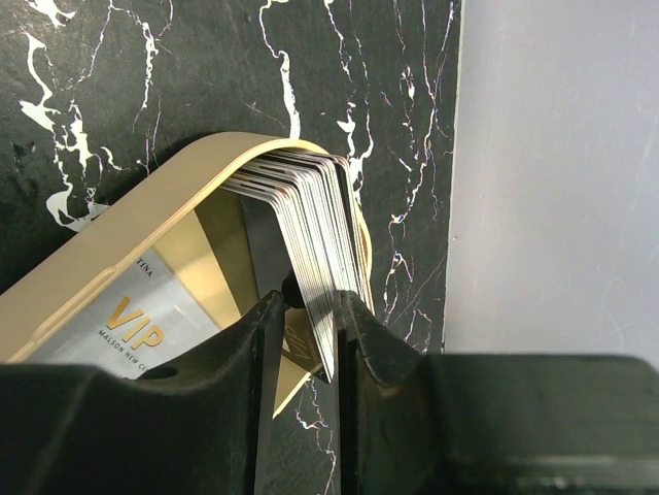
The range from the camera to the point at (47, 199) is 0.129m.
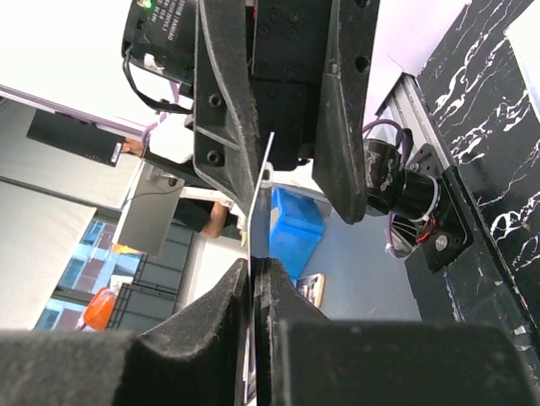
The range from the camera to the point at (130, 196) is 0.965m.
